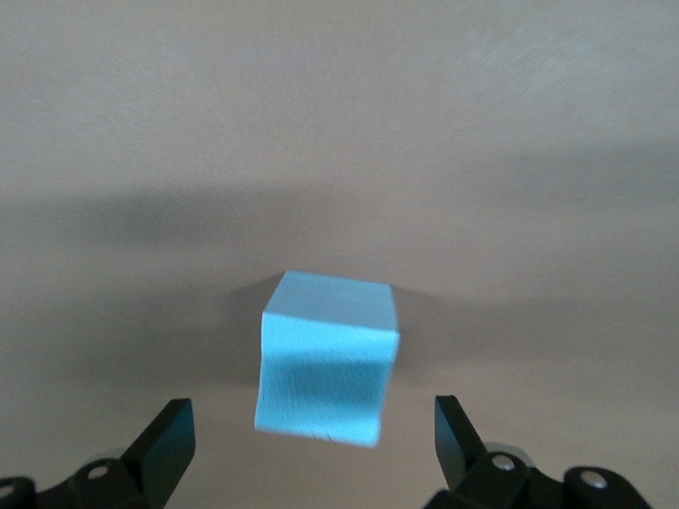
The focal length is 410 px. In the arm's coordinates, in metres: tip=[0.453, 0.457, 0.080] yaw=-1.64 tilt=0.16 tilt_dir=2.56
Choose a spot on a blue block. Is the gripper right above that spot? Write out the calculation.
Blue block: pixel (326, 361)
Where the gripper would land: (317, 394)
Gap right in the image ≈ 0.004 m
Gap up in the image ≈ 0.016 m
Image right, in the arm's axes = (cos(yaw), sin(yaw)) = (cos(-1.64), sin(-1.64)) = (-0.069, -0.998)
Image up, in the arm's axes = (-sin(yaw), cos(yaw)) = (0.998, -0.069)
Move = gap right × image right + gap up × image up = 0.004 × (-0.069, -0.998) + 0.016 × (0.998, -0.069) = (0.016, -0.005) m
New position = tip + move = (0.453, 0.457) + (0.016, -0.005) = (0.469, 0.452) m
Length of the move = √(0.016² + (-0.005)²) = 0.017 m
Lined up (within 0.02 m)? 0.017 < 0.02, so yes
